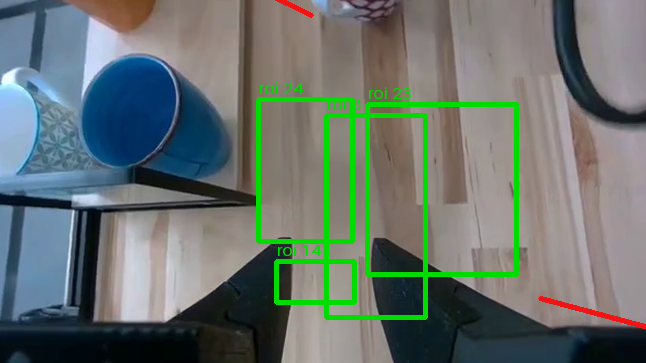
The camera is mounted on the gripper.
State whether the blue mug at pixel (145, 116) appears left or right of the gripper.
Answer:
Left.
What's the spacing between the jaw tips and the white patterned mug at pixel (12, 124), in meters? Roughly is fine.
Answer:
0.30 m.
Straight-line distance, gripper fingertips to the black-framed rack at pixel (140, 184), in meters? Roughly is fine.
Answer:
0.14 m.
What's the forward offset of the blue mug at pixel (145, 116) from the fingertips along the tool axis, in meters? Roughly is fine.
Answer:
0.21 m.
